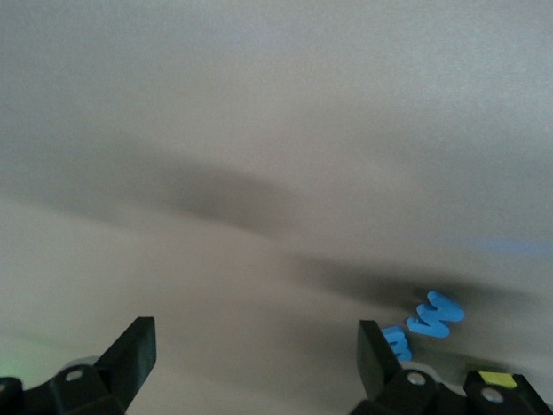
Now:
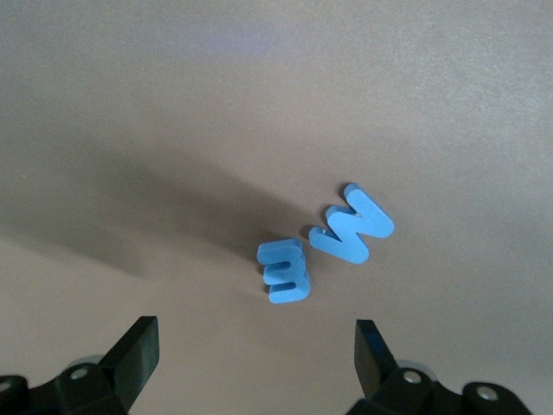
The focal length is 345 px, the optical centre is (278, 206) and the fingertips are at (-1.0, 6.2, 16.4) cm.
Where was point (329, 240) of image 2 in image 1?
[421, 326]
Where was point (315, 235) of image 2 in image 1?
[412, 324]
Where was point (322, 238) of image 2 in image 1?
[417, 325]
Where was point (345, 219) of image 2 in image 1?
[430, 313]
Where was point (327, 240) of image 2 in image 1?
[420, 326]
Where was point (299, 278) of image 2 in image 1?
[405, 351]
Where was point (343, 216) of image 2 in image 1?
[428, 311]
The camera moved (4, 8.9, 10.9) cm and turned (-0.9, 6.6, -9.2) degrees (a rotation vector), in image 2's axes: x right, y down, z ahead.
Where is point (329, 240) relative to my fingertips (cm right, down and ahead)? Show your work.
In image 1: (421, 326)
Lens distortion: small
Without the rotation = (421, 326) rotated by (0.9, -6.6, 9.2) degrees = (357, 333)
Parallax in y = 333 - 240 = 93 px
Pixels from centre = 333 - 206 = 127 px
Depth = (focal length × move down - pixels from centre × move ahead) / parallax = (345 × 8.9 - 127 × 10.9) / 93 = (3070.5 - 1384.3) / 93 = 1686.2 / 93 = 18.1 cm
Right of the camera = (x - centre x) × depth / focal length = (329 - 278) × 18.1 / 345 = 2.7 cm
Down from the camera = (y - centre y) × depth / focal length = (240 - 206) × 18.1 / 345 = 1.8 cm
From the fingertips = (right, down, depth) - fingertips = (2.7, 1.8, 18.1) - (-1.0, 6.2, 16.4) = (3.7, -4.4, 1.7) cm
If I closed now, would that point be between the fingertips? no
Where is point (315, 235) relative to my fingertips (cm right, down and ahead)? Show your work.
In image 1: (412, 324)
Lens distortion: small
Without the rotation = (412, 324) rotated by (0.9, -6.6, 9.2) degrees = (349, 330)
Parallax in y = 330 - 235 = 95 px
Pixels from centre = 330 - 206 = 124 px
Depth = (focal length × move down - pixels from centre × move ahead) / parallax = (345 × 8.9 - 124 × 10.9) / 95 = (3070.5 - 1351.6) / 95 = 1718.9 / 95 = 18.1 cm
Right of the camera = (x - centre x) × depth / focal length = (315 - 278) × 18.1 / 345 = 1.9 cm
Down from the camera = (y - centre y) × depth / focal length = (235 - 206) × 18.1 / 345 = 1.5 cm
From the fingertips = (right, down, depth) - fingertips = (1.9, 1.5, 18.1) - (-1.0, 6.2, 16.4) = (2.9, -4.7, 1.7) cm
If I closed now, would that point be between the fingertips? no
